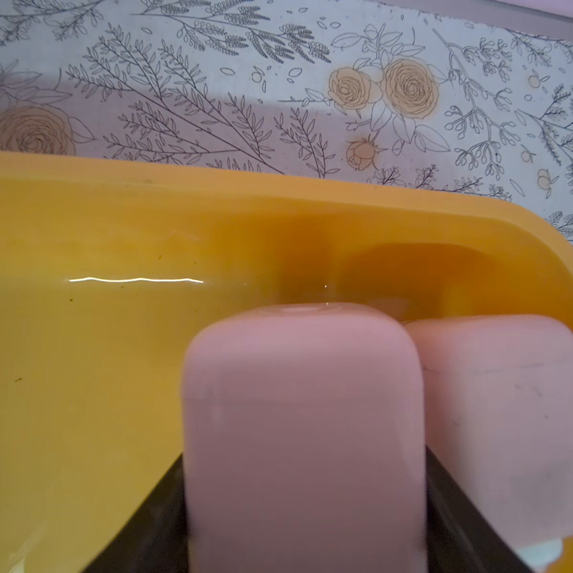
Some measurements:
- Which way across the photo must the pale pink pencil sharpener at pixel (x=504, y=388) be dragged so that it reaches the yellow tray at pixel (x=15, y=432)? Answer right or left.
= left
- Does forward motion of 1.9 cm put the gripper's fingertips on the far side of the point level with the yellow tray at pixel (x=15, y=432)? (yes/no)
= No
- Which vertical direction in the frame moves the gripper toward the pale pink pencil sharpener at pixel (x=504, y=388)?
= up
